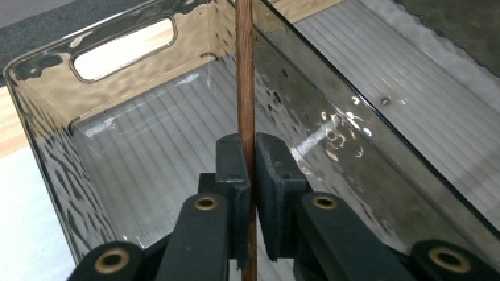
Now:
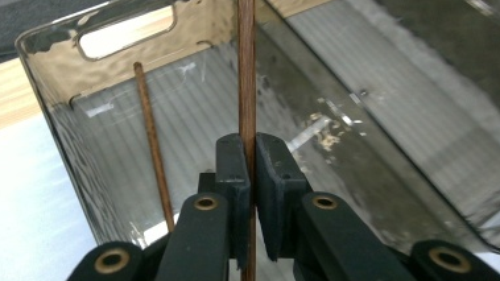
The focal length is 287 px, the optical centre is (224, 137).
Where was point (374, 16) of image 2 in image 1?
[391, 15]
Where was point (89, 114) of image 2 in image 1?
[89, 138]
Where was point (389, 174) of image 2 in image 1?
[425, 203]
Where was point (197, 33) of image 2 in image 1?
[200, 46]
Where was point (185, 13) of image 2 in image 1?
[186, 26]
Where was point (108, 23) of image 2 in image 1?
[104, 42]
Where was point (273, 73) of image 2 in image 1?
[284, 87]
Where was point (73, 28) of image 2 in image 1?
[65, 51]
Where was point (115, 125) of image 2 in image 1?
[116, 149]
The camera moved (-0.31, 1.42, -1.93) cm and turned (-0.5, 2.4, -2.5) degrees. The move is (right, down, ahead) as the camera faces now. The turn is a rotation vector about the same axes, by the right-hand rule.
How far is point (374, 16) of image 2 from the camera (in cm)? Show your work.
In image 1: (391, 15)
Lens distortion: small
Corrected for the turn = (391, 15) rotated by (0.5, -2.4, 2.5) degrees = (381, 22)
Disparity in x = 381 − 374 = 7 px, too small to triangulate
Depth by eye ≈ 31.7 cm
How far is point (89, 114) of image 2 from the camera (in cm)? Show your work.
In image 1: (89, 138)
Lens distortion: small
Corrected for the turn = (89, 138) rotated by (0.5, -2.4, 2.5) degrees = (74, 129)
Disparity in x = 74 − 89 = -15 px
Pixels from centre = 74 − 224 = -150 px
Depth = (focal length × move right − pixels from centre × move ahead) / disparity = (287 × (-0.31) − (-150) × (-1.93)) / (-15) = (-88.97 − 289.5) / (-15) = -378.47 / (-15) = 25.2 cm
